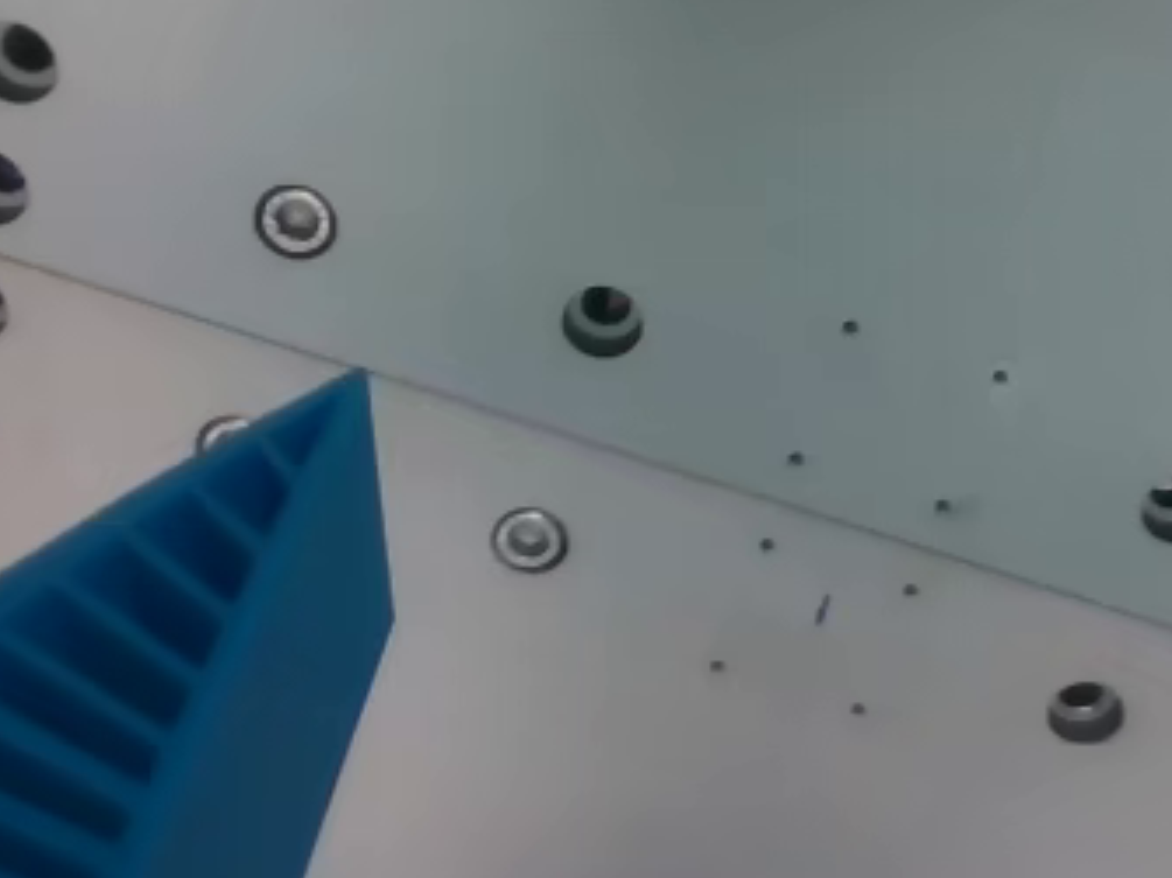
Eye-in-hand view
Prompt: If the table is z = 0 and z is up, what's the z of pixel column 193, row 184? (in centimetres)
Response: 0.0 cm.

